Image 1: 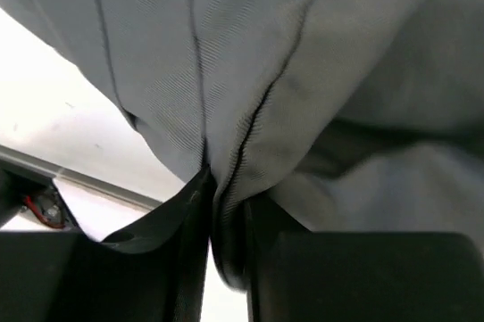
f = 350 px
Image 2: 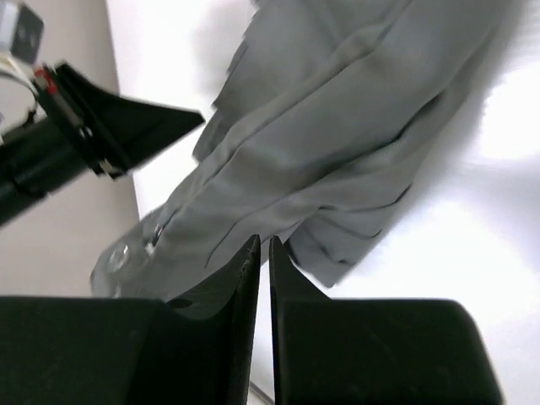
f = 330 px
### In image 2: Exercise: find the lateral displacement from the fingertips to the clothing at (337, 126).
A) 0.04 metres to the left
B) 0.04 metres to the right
B) 0.04 metres to the right

